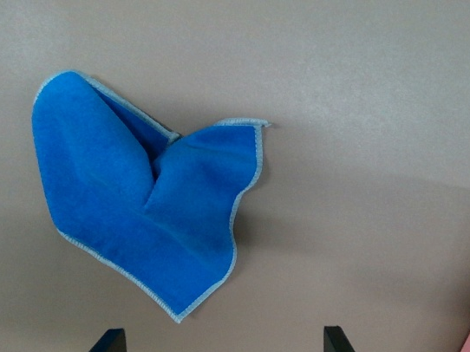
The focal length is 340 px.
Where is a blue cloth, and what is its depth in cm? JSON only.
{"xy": [143, 195], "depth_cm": 24.6}
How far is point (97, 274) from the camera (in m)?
0.342
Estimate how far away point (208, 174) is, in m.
0.272
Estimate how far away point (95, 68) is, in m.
0.285
